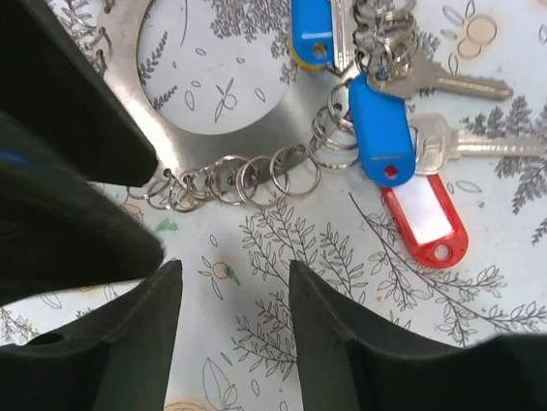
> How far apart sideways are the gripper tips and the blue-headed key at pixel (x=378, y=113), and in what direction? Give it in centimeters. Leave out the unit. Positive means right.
5.6
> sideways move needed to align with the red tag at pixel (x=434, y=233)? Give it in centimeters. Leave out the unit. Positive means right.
8.0
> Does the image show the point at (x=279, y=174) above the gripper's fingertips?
yes
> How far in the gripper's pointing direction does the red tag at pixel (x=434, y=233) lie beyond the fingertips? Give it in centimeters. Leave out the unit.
1.2
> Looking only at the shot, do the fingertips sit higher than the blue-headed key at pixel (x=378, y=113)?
no
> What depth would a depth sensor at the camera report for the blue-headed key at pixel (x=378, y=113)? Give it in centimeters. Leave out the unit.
14.8
